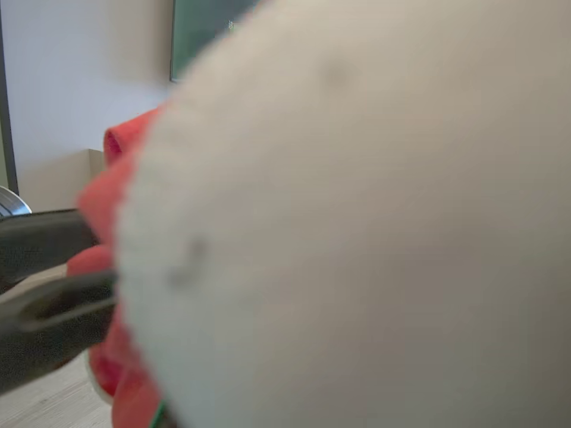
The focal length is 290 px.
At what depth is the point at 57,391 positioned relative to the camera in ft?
2.09

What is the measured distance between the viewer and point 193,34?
1.52 m

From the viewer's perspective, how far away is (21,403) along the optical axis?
58.7cm

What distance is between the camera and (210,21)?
157.3 cm
